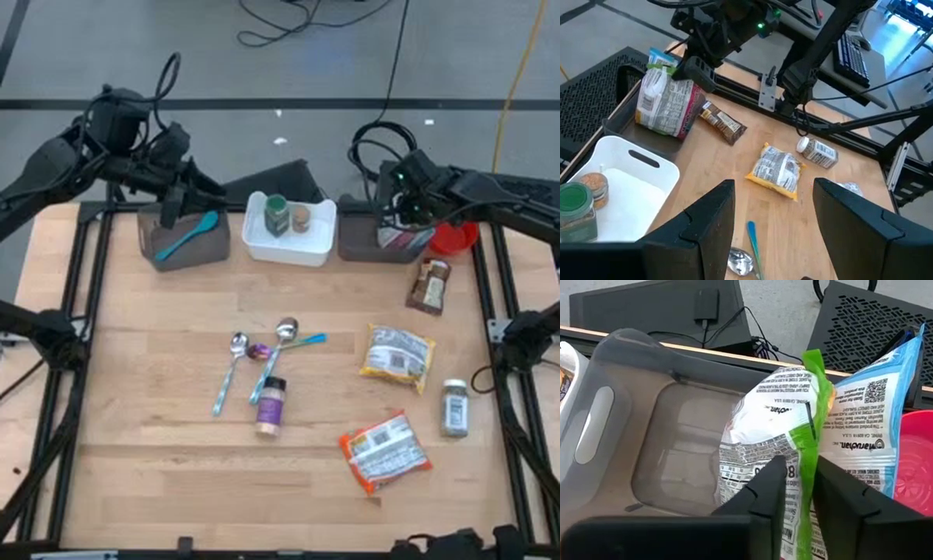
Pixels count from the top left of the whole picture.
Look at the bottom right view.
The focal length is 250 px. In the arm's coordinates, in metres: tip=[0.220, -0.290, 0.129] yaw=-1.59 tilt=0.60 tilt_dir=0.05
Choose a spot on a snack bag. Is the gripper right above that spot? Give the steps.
Snack bag: at (760, 428)
Going straight down, the gripper lands at: (796, 464)
Gap right in the image: about -0.017 m
Gap up in the image: about 0.019 m
Image right, in the arm's axes = (cos(yaw), sin(yaw)) = (cos(-1.59), sin(-1.59)) = (-0.019, -1.000)
Image up, in the arm's axes = (-sin(yaw), cos(yaw)) = (1.000, -0.019)
Move = gap right * image right + gap up * image up = -0.017 * (-0.019, -1.000) + 0.019 * (1.000, -0.019) = (0.019, 0.017) m
New position = tip + move = (0.220, -0.290) + (0.019, 0.017) = (0.239, -0.273) m
Length of the move = sqrt(0.019^2 + 0.017^2) = 0.025 m
Lined up (within 0.02 m)? 0.025 >= 0.02, so no
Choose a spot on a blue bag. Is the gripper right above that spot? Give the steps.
Blue bag: at (872, 412)
Going straight down, the gripper lands at: (796, 464)
Gap right in the image: about 0.037 m
Gap up in the image: about 0.024 m
Image right, in the arm's axes = (cos(yaw), sin(yaw)) = (cos(-1.59), sin(-1.59)) = (-0.019, -1.000)
Image up, in the arm's axes = (-sin(yaw), cos(yaw)) = (1.000, -0.019)
Move = gap right * image right + gap up * image up = 0.037 * (-0.019, -1.000) + 0.024 * (1.000, -0.019) = (0.023, -0.037) m
New position = tip + move = (0.220, -0.290) + (0.023, -0.037) = (0.243, -0.327) m
Length of the move = sqrt(0.023^2 + (-0.037)^2) = 0.044 m
Lined up (within 0.02 m)? 0.044 >= 0.02, so no
